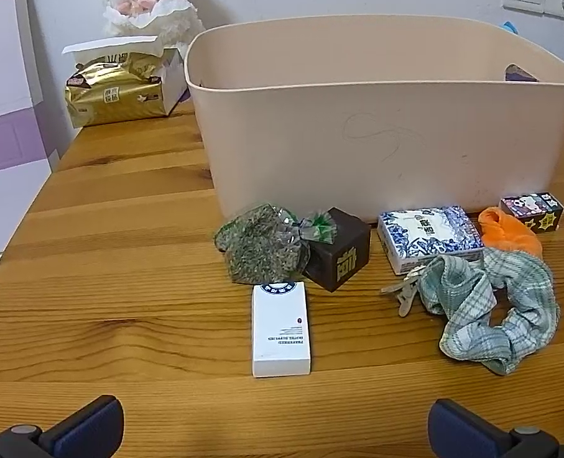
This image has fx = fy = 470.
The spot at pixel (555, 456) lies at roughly 77 millimetres from the camera.
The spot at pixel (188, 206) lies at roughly 377 millimetres from the camera.
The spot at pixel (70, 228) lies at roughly 369 millimetres from the camera.
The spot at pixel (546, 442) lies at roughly 80 millimetres from the camera.
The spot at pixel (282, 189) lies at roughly 298 millimetres from the camera.
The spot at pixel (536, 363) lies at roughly 230 millimetres from the camera.
